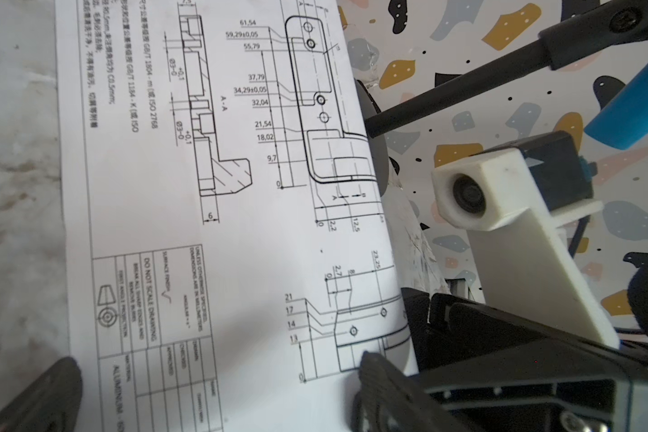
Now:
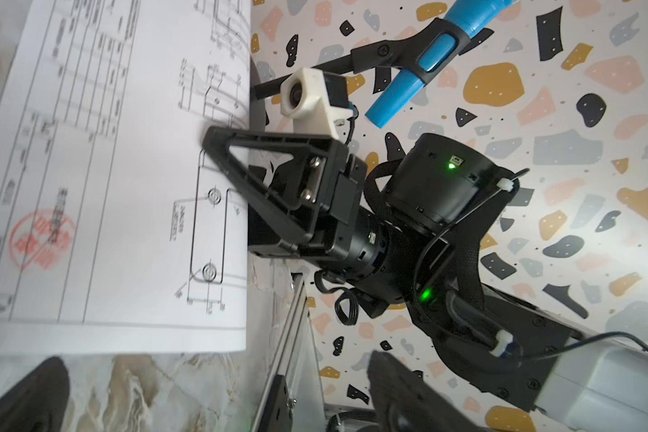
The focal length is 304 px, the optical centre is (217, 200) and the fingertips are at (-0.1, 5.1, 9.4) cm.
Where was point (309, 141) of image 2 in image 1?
[555, 392]
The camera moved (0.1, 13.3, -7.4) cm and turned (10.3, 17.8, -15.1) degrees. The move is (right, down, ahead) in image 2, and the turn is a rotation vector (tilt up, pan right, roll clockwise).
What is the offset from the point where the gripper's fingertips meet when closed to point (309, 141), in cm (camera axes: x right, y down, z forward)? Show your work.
In image 1: (555, 392)
Lens distortion: small
Corrected for the turn = (555, 392) rotated by (-10.3, -17.8, 15.1) degrees = (369, 487)
Parallax in y = 487 − 141 = 346 px
Pixels from centre = 487 − 200 = 287 px
Depth = (focal length × move down − pixels from centre × move ahead) ÷ parallax = (304 × 13.3 − 287 × (-7.4)) ÷ 346 = (4043.2 − (-2123.8)) ÷ 346 = 6167 ÷ 346 = 17.8 cm
Right of the camera ≈ 5.4 cm
Down from the camera ≈ -3.2 cm
From the fingertips = (right, down, depth) − fingertips = (5.4, -3.2, 17.8) − (-0.1, 5.1, 9.4) = (5.5, -8.3, 8.4) cm
Between the fingers? no
